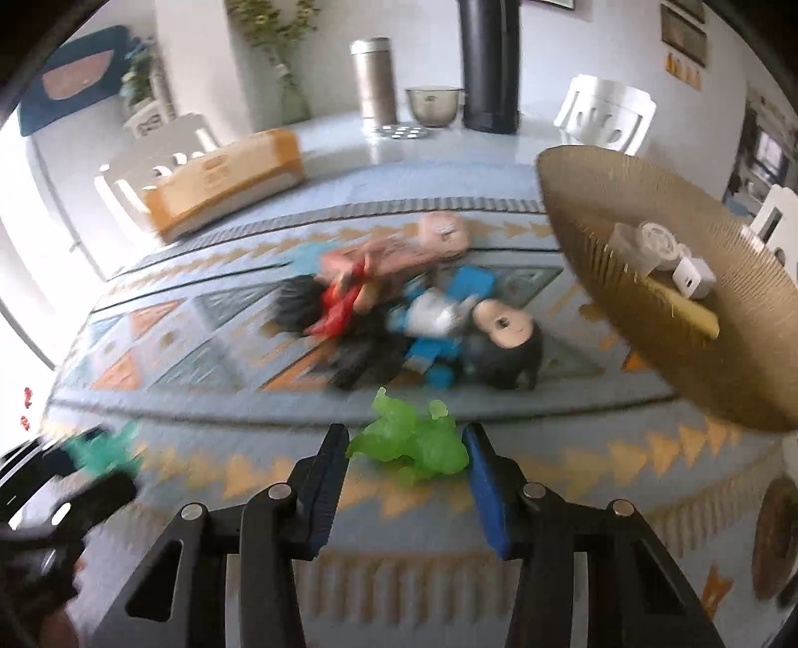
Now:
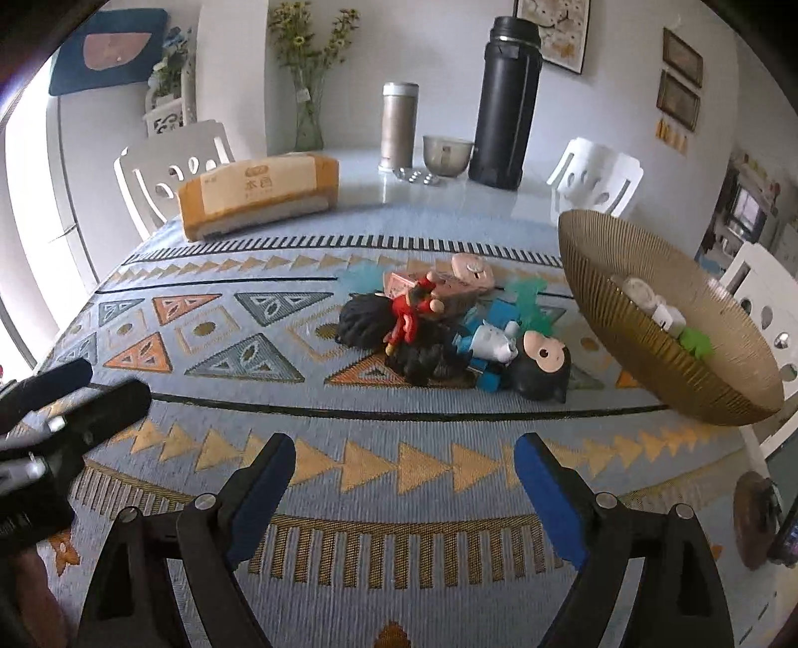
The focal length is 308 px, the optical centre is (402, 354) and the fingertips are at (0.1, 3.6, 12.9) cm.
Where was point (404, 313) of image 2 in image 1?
[337, 301]
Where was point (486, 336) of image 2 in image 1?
[425, 305]
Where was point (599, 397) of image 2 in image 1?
[595, 387]
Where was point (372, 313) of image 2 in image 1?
[306, 303]
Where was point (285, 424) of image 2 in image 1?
[220, 440]
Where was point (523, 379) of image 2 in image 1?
[475, 359]
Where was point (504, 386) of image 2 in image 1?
[460, 379]
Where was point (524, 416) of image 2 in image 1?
[486, 417]
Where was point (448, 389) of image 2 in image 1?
[391, 389]
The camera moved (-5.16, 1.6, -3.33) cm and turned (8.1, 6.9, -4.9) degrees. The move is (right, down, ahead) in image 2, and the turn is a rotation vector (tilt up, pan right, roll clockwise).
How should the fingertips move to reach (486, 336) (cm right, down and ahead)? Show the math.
Match in image 1: (425, 305)
Lens distortion: small
With the camera's turn undone = (425, 305) rotated by (-8.1, -6.9, 4.9) degrees = (390, 350)
Parallax in x = 390 - 486 = -96 px
Pixels from centre = 390 - 402 = -12 px
Depth = (focal length · move right - pixels from centre · move ahead) / parallax = (308 · (-5.16) - (-12) · (-3.33)) / (-96) = (-1589.28 - 39.96) / (-96) = -1629.24 / (-96) = 17.0 cm
Right of the camera ≈ 4.8 cm
Down from the camera ≈ -1.0 cm
Offset = (right, down, depth) - fingertips = (4.8, -1.0, 17.0) - (0.1, 3.6, 12.9) = (4.7, -4.6, 4.1) cm
Would closing now pinch that exact spot? no
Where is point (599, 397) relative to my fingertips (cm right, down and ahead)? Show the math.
Match in image 1: (595, 387)
Lens distortion: too large to triangulate
Estimated depth ≈ 17.5 cm
Right of the camera ≈ 13.3 cm
Down from the camera ≈ 2.9 cm
Offset = (right, down, depth) - fingertips = (13.3, 2.9, 17.5) - (0.1, 3.6, 12.9) = (13.2, -0.7, 4.6) cm
Would closing now pinch that exact spot? no
